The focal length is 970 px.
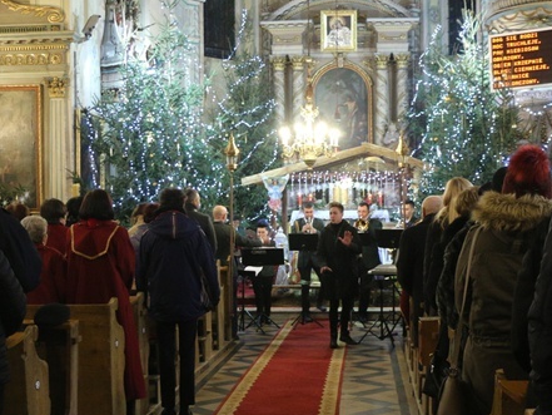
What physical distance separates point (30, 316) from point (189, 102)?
44.5ft

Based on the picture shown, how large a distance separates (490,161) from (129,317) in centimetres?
1033

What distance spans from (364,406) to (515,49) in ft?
27.7

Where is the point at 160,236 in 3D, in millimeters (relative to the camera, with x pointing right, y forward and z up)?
(-869, 7321, -218)

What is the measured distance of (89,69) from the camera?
1714 cm

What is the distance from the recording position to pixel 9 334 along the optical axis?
15.5 ft

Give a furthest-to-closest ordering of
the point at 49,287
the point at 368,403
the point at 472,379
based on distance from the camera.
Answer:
the point at 368,403 → the point at 49,287 → the point at 472,379

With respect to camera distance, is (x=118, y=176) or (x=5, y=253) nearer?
(x=5, y=253)

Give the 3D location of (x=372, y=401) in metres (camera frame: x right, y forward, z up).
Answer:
(0.82, 8.17, -1.65)

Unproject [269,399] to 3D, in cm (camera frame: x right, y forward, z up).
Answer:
(-5, 820, -163)

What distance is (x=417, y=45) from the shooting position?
29.2 meters

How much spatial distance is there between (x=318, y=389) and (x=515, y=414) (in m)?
5.39

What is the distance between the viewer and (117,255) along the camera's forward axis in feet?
21.9

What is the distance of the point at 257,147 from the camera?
26.9 metres

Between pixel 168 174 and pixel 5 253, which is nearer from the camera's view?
pixel 5 253

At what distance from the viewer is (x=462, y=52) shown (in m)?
26.0

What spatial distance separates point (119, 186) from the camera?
16910 mm

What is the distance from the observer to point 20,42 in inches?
617

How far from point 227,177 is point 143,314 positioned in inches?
508

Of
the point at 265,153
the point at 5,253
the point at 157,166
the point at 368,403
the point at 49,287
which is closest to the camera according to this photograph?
the point at 5,253

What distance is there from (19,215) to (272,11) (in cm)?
2274

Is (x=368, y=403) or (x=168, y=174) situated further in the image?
(x=168, y=174)

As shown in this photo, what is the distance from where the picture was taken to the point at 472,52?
19.8m
